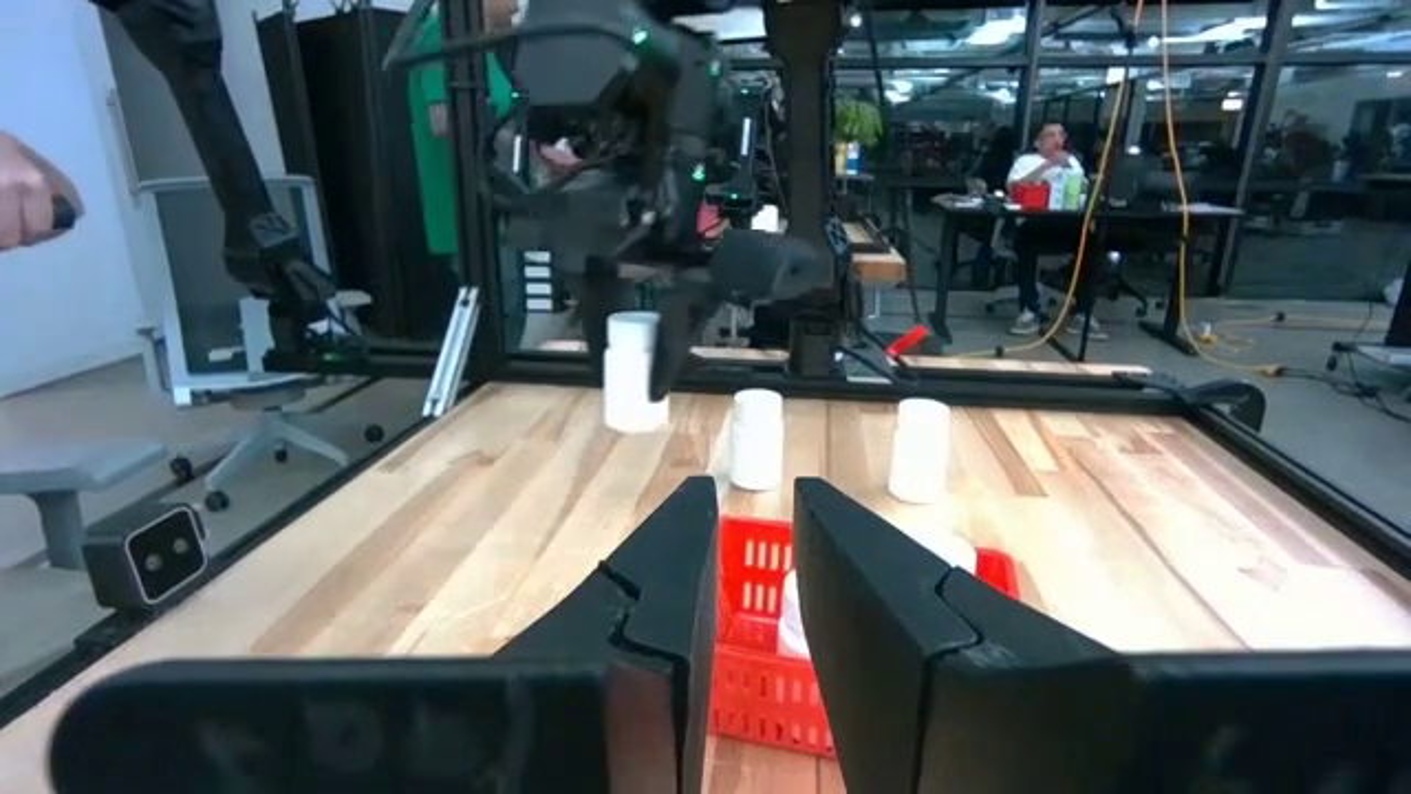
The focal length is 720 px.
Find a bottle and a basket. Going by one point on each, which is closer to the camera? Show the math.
Bottle: pixel (633, 415), depth ≈ 44.7 cm
Basket: pixel (766, 702), depth ≈ 31.2 cm
Comparison: 31.2 < 44.7
Closer: basket
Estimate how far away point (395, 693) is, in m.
0.03
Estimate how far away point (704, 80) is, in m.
0.40
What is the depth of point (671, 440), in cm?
64.9
